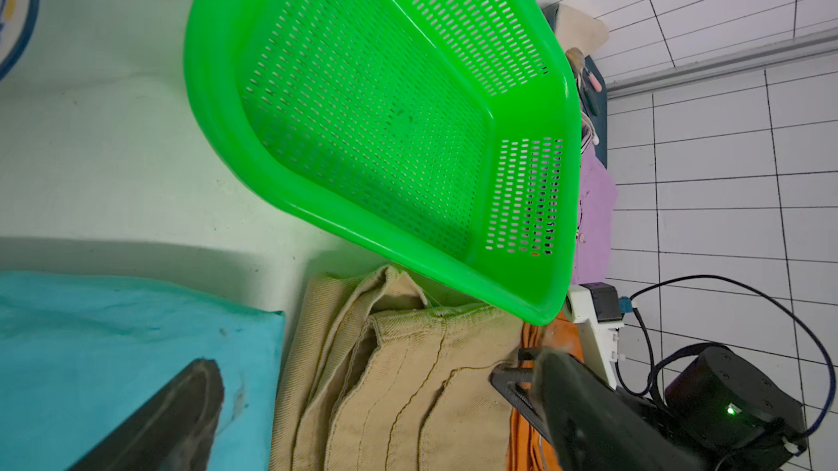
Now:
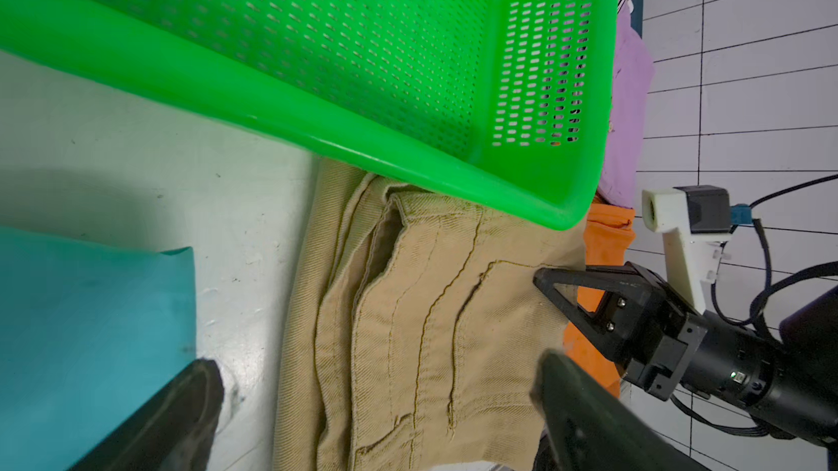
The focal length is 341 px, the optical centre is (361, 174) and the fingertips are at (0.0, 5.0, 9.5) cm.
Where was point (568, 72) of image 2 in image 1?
[545, 199]
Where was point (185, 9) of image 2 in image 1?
[292, 144]
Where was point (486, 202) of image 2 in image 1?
[480, 298]
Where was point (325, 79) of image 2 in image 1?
[370, 191]
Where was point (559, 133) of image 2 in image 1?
[538, 246]
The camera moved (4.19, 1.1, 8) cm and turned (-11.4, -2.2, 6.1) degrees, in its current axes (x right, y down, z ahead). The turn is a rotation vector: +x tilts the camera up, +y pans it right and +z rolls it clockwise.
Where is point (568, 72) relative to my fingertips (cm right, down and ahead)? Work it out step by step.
Same point in image 1: (545, 199)
Lens distortion: small, but non-square pixels can throw off triangulation
Depth by eye ~ 26.9 cm
Right of the camera ~ 16.4 cm
Down from the camera ~ -7.6 cm
From the fingertips = (right, down, depth) - fingertips = (16.4, -7.6, 26.9) - (0.0, 5.0, 9.5) = (16.4, -12.6, 17.4) cm
Between the fingers? no
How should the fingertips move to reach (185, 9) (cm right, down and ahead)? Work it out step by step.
Same point in image 1: (292, 144)
Lens distortion: small
Corrected for the turn = (292, 144) rotated by (11.4, 2.2, -6.1) degrees = (297, 81)
Shift in x = 297 - 185 = 112 px
Pixels from centre = 297 - 361 = -64 px
Depth = (focal length * move right - pixels from centre * move ahead) / shift = (341 * 4.19 - (-64) * 8) / 112 = (1428.79 - (-512)) / 112 = 1940.79 / 112 = 17.3 cm
Right of the camera ~ -8.9 cm
Down from the camera ~ -7.8 cm
From the fingertips = (right, down, depth) - fingertips = (-8.9, -7.8, 17.3) - (0.0, 5.0, 9.5) = (-8.9, -12.8, 7.8) cm
Between the fingers? no
